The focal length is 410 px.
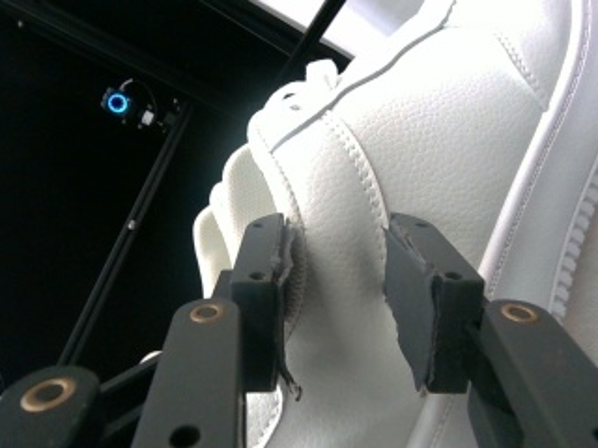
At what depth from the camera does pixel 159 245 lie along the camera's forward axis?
1197 millimetres

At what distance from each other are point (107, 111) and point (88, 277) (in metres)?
0.516

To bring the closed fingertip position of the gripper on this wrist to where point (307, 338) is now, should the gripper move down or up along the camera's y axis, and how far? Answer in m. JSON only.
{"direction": "down", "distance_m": 0.028}

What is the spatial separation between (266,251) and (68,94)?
1364 mm

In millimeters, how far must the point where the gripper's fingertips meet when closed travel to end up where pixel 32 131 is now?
1287

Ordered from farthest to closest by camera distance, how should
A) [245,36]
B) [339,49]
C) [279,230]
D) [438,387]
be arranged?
[339,49], [245,36], [279,230], [438,387]

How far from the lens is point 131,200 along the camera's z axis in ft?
3.962

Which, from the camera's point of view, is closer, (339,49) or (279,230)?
(279,230)

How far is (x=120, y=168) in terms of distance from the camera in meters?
1.220

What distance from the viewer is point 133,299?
1.121m

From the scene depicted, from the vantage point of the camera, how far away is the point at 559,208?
123mm

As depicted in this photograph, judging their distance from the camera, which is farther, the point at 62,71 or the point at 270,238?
the point at 62,71

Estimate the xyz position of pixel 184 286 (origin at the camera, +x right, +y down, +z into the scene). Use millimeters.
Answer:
(-340, 185, 1205)

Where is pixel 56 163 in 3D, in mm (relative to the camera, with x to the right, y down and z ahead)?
(-675, -170, 1132)

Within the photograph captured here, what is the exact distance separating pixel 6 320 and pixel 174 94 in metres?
0.802

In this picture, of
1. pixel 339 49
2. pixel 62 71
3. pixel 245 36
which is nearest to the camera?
pixel 62 71

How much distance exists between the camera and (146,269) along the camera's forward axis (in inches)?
45.67

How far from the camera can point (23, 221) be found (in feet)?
3.441

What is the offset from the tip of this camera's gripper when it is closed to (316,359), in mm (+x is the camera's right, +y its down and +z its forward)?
(-4, 34, 9)

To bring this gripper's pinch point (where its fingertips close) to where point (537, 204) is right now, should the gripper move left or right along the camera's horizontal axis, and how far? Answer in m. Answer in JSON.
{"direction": "right", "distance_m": 0.063}

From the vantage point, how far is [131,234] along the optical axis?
1.152 m

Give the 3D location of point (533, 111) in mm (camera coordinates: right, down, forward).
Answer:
(79, -38, 135)

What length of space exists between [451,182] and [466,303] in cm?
6.5

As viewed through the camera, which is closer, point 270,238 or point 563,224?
point 270,238

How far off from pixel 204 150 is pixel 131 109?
0.832 ft

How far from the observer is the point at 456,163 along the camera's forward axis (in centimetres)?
13.1
